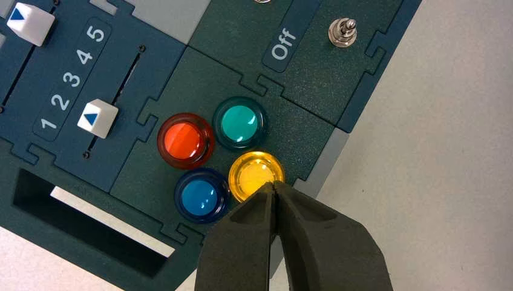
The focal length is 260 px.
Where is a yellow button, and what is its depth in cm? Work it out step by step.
Location: (257, 169)
Opposite edges: (229, 184), (277, 161)
Size in the image = sqrt((277 - 229)^2 + (184 - 161)^2) = 53 px
Real size ≈ 3.2 cm
Distance from the camera = focal length * real size / size in the image = 260 * 3.2 / 53 = 15.7 cm
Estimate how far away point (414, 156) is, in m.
0.246
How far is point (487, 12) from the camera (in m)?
0.243
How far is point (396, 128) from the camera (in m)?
0.245
